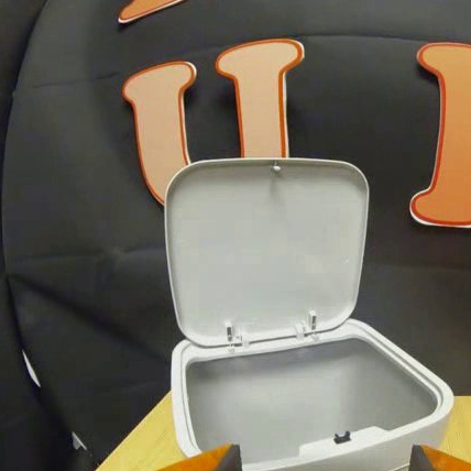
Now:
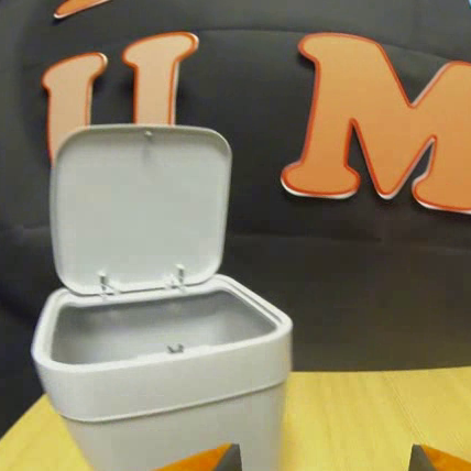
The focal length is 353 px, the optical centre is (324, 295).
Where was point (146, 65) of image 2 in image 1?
[247, 76]
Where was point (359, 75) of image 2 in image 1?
out of view
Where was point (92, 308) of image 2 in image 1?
[218, 360]
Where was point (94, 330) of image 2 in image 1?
[216, 377]
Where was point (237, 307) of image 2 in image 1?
[372, 355]
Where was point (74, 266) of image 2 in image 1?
[197, 316]
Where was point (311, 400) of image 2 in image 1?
hidden
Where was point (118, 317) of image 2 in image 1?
[243, 364]
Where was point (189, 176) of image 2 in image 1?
[323, 215]
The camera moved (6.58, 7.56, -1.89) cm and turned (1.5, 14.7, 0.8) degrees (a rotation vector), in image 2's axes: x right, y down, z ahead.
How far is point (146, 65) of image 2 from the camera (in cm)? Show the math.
Match in image 1: (247, 76)
Lens distortion: too large to triangulate
Depth ≈ 41.0 cm
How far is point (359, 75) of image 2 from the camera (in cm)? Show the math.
Match in image 1: out of view, so can't triangulate
Depth ≈ 47.0 cm
